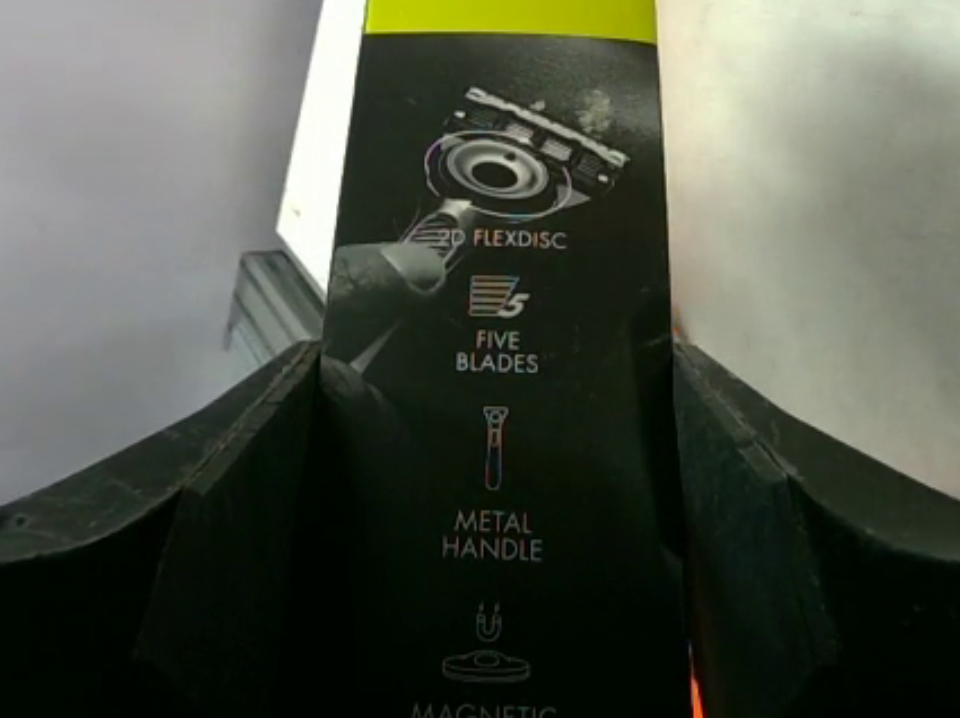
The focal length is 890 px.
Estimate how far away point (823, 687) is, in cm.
6.7
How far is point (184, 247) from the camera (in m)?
0.687
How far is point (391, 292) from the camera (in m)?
0.139
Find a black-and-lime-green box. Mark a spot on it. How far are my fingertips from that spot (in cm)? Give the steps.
Where the fingertips would meet: pixel (477, 346), depth ≈ 14.9 cm
Black-and-lime-green box: pixel (491, 610), depth ≈ 11.7 cm
Ahead = object depth − fingertip depth = 11.7 − 14.9 = -3.2 cm
Right of the fingertips ≈ 0.2 cm
Down from the fingertips ≈ 3.1 cm
Straight-line distance = √(ahead² + right² + down²) = √((-3.2)² + 0.2² + 3.1²) = 4.5 cm
